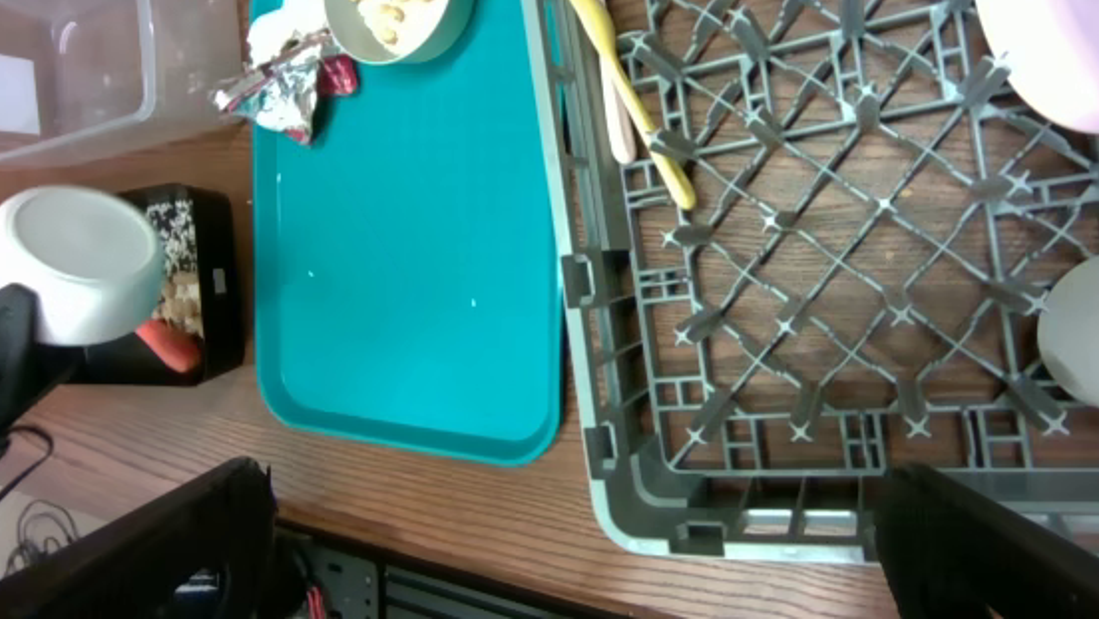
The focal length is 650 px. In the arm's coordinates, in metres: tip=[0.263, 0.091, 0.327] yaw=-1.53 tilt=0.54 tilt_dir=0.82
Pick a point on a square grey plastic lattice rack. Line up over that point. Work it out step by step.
Square grey plastic lattice rack: pixel (803, 317)
Where the gripper would land: (785, 288)
Error right in the image ~ 0.010 m
Error up in the image ~ -0.017 m
Image right, in the arm's axes = (cos(yaw), sin(yaw)) = (cos(-1.53), sin(-1.53)) = (0.041, -0.999)
Image up, in the arm's axes = (-sin(yaw), cos(yaw)) = (0.999, 0.041)
Move = error right * image right + error up * image up = 0.010 * (0.041, -0.999) + (-0.017) * (0.999, 0.041) = (-0.017, -0.011) m
New position = tip + move = (0.263, 0.091) + (-0.017, -0.011) = (0.246, 0.080) m
Length of the move = sqrt((-0.017)**2 + (-0.011)**2) = 0.02025 m
Lined up before the move (within 0.02 m)? 0.02025 >= 0.02, so no
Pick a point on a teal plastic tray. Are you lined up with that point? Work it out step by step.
Teal plastic tray: pixel (409, 293)
Where the gripper would land: (785, 288)
Error right in the image ~ -0.291 m
Error up in the image ~ -0.018 m
Image right, in the arm's axes = (cos(yaw), sin(yaw)) = (cos(-1.53), sin(-1.53)) = (0.041, -0.999)
Image up, in the arm's axes = (-sin(yaw), cos(yaw)) = (0.999, 0.041)
Move = error right * image right + error up * image up = -0.291 * (0.041, -0.999) + (-0.018) * (0.999, 0.041) = (-0.030, 0.290) m
New position = tip + move = (0.263, 0.091) + (-0.030, 0.290) = (0.233, 0.381) m
Length of the move = sqrt((-0.030)**2 + 0.290**2) = 0.292 m
Lined up (within 0.02 m)? 0.292 >= 0.02, so no
